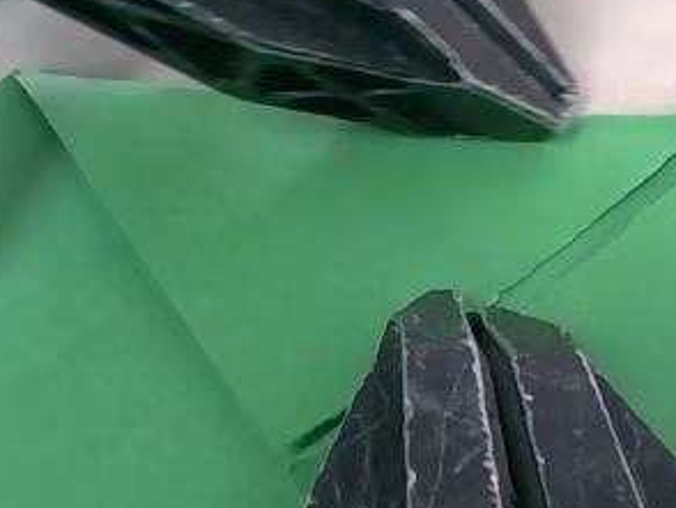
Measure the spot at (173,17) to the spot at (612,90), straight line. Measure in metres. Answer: 0.063 metres
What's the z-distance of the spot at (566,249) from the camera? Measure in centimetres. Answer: 10.2 centimetres
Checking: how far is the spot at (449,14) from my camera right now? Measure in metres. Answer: 0.098 metres
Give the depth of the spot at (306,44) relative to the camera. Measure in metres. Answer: 0.094 metres
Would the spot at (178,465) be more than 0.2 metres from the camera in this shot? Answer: no
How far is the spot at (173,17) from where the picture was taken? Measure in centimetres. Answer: 9.3 centimetres
